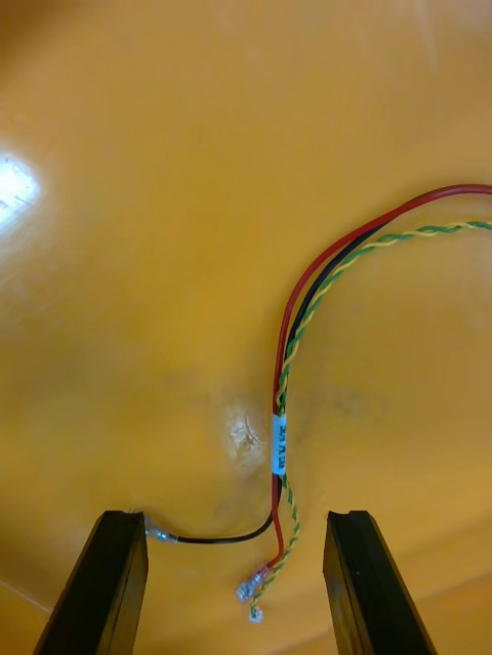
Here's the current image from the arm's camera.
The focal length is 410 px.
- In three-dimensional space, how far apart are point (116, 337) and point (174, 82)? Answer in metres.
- 0.071 m.
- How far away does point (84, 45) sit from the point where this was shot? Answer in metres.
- 0.091 m.
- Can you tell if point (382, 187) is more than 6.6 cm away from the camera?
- Yes.
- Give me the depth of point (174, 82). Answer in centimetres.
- 9.5 cm.
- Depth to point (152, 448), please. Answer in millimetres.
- 144 mm.
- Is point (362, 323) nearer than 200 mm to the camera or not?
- Yes.
